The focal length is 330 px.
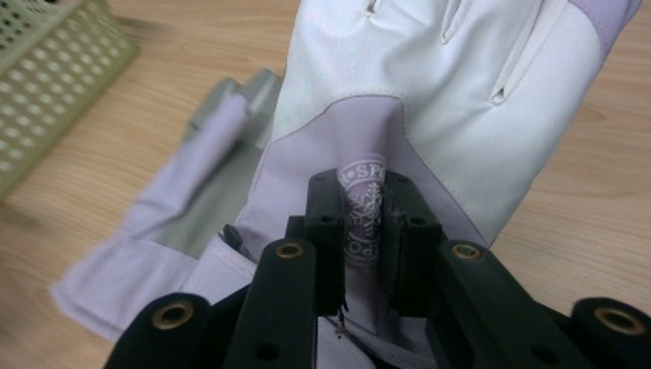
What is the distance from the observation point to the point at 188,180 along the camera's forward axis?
24.6cm

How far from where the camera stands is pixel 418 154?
0.100 metres

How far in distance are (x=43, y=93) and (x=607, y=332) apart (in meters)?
0.447

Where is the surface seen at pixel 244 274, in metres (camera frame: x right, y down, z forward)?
(-0.035, 0.039, 0.145)

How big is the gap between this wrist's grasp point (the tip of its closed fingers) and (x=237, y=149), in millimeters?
178

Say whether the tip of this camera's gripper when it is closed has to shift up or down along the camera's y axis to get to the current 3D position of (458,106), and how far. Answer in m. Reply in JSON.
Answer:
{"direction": "up", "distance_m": 0.029}

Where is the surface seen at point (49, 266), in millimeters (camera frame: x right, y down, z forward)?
(-234, 70, 282)

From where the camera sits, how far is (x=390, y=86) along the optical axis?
89 millimetres

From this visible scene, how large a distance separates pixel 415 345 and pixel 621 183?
0.228 m

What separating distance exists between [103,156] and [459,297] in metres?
0.375

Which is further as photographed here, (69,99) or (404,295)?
(69,99)

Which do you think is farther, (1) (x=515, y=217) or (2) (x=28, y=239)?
(2) (x=28, y=239)

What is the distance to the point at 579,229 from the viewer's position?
216 mm

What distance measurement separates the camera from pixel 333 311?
8.1 cm

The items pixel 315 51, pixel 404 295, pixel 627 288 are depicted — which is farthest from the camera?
pixel 627 288

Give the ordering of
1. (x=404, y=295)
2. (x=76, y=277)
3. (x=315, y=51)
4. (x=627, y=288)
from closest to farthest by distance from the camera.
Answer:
(x=404, y=295)
(x=315, y=51)
(x=627, y=288)
(x=76, y=277)

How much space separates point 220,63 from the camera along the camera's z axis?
0.375m

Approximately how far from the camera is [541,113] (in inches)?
3.73

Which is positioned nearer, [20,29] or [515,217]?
[515,217]

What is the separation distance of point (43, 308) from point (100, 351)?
0.070 m

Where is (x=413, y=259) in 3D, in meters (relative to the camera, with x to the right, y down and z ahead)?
(0.020, 0.017, 0.075)

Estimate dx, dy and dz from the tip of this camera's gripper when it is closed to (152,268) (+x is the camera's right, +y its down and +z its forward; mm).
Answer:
(-127, 51, 115)

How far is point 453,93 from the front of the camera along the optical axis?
0.321 ft

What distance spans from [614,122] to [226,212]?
0.973ft

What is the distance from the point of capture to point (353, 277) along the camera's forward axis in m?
0.094

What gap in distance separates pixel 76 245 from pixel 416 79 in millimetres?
322

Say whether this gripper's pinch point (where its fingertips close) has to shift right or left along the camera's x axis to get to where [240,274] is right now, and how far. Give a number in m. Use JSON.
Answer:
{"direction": "left", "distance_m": 0.046}
